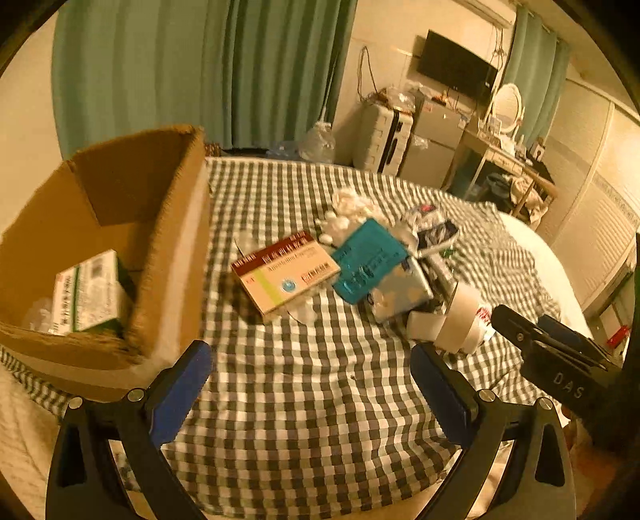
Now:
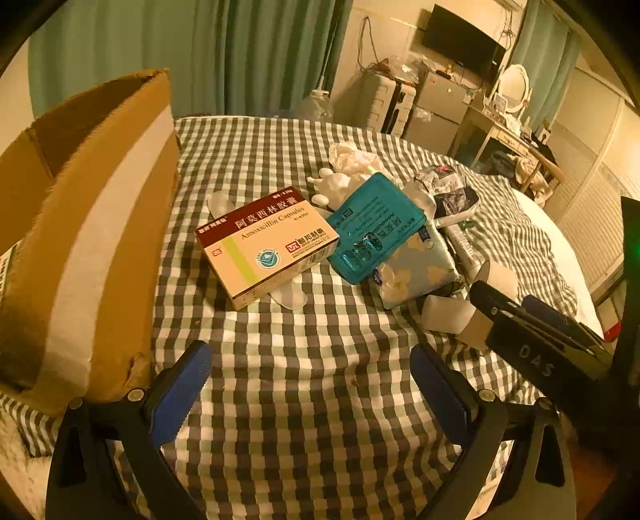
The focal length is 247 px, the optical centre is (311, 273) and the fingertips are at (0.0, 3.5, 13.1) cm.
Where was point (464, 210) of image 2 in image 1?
[444, 241]
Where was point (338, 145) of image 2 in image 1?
[339, 191]
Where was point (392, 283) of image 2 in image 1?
[381, 302]
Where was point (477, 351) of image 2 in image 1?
[456, 356]
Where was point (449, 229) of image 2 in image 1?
[430, 258]
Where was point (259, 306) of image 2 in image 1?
[280, 321]
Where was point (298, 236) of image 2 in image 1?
[310, 269]
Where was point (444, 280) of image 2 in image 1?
[421, 299]
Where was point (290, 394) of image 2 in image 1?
[305, 385]
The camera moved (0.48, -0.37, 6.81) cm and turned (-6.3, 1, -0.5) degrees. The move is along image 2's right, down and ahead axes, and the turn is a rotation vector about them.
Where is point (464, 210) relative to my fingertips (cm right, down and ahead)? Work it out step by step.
In image 1: (444, 241)
Lens distortion: too large to triangulate
Depth by eye ≈ 24.5 cm
Right of the camera ≈ 18.2 cm
Down from the camera ≈ -7.5 cm
From the fingertips = (right, down, depth) - fingertips = (18.2, -7.5, 24.5) - (0.0, 3.5, 13.1) = (18.2, -11.0, 11.4) cm
If I closed now, would that point be between the fingertips? no
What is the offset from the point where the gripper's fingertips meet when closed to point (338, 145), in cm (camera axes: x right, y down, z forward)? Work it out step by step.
In image 1: (339, 191)
Lens distortion: too large to triangulate
Depth by eye ≈ 26.9 cm
Right of the camera ≈ 3.3 cm
Down from the camera ≈ -15.5 cm
From the fingertips = (right, down, depth) - fingertips = (3.3, -15.5, 26.9) - (0.0, 3.5, 13.1) = (3.3, -19.0, 13.8) cm
If I closed now, would that point be between the fingertips? no
